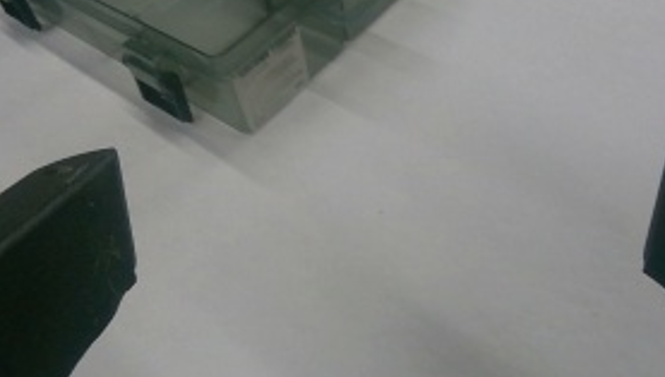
Operator: distance from camera to the point at 445,260? [inches]
Robot: About 6.5 in.
Operator: Report the depth value at the point at 94,346. [inches]
Robot: About 6.5 in.
Operator: In this image, which is closer: the point at 594,243 or the point at 433,44?
Robot: The point at 594,243.
Operator: which is nearer, the point at 303,6 or the point at 140,342
Robot: The point at 140,342.
